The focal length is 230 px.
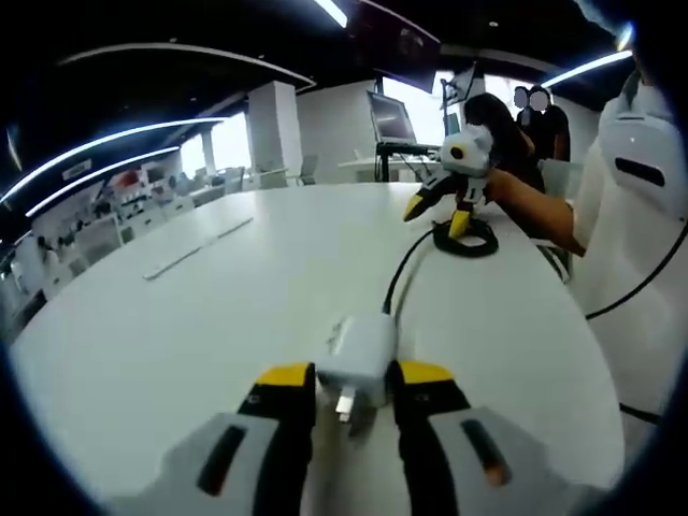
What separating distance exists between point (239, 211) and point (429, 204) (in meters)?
0.548

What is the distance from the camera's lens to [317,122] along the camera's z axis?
4.391 metres

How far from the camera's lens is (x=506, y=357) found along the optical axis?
0.118 meters

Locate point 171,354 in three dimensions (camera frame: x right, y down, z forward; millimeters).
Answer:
(-158, 87, 141)

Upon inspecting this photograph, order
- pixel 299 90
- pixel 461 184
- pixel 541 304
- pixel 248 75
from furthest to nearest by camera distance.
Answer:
pixel 299 90 → pixel 248 75 → pixel 461 184 → pixel 541 304

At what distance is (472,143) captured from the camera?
0.280 m

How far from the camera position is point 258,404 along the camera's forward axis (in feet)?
0.210

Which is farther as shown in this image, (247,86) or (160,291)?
(247,86)

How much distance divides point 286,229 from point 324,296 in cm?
23.1

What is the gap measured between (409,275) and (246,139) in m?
5.802

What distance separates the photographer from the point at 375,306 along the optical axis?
191mm

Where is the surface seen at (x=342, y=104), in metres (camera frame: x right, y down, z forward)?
(-0.144, -3.248, 4.074)

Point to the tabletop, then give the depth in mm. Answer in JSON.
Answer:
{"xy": [194, 323], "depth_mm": 182}

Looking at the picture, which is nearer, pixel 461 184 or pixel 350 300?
pixel 350 300

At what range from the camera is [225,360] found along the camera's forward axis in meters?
0.142

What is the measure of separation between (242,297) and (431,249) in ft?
0.766

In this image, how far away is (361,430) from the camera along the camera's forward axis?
0.310 ft

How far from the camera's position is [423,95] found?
3.473 metres
